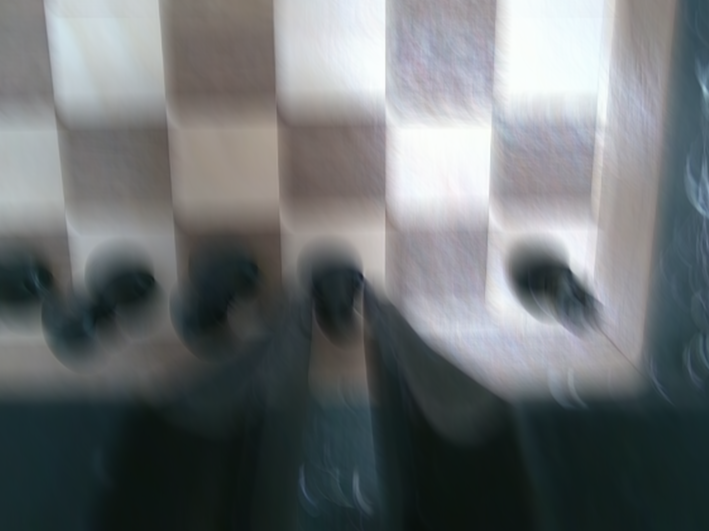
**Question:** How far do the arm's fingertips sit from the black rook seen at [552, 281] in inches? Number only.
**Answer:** 2.3

